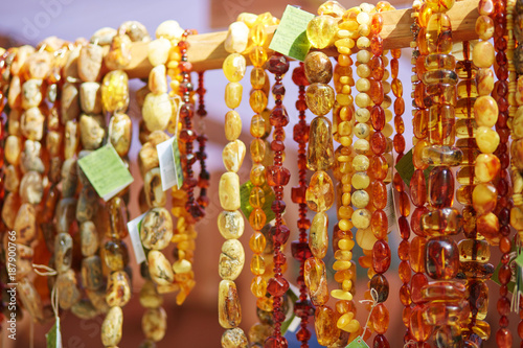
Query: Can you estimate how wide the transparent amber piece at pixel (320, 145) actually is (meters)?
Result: 0.014 m
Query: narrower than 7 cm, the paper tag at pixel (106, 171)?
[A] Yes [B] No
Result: [A]
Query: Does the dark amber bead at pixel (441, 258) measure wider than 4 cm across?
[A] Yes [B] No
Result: [B]
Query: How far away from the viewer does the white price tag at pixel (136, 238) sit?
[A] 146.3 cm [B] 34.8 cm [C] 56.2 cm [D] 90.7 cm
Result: [C]
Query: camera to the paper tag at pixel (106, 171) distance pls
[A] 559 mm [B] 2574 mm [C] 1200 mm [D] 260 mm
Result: [A]
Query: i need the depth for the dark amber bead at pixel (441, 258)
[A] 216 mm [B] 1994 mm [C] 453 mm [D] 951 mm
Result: [C]
